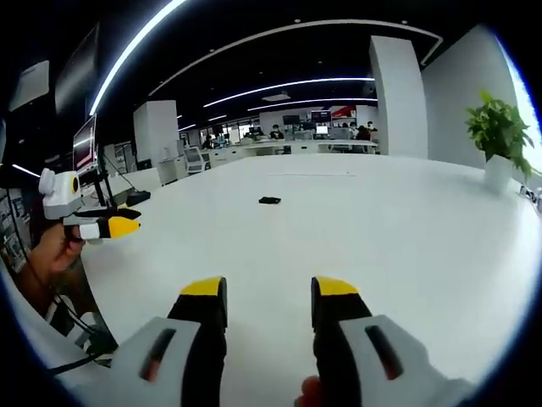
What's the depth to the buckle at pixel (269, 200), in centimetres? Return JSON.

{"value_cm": 36}

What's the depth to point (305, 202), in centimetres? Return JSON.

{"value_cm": 34}

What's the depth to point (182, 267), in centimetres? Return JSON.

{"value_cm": 19}

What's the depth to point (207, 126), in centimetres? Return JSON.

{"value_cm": 528}

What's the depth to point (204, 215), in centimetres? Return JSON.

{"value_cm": 33}

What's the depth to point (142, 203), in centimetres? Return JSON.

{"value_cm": 47}

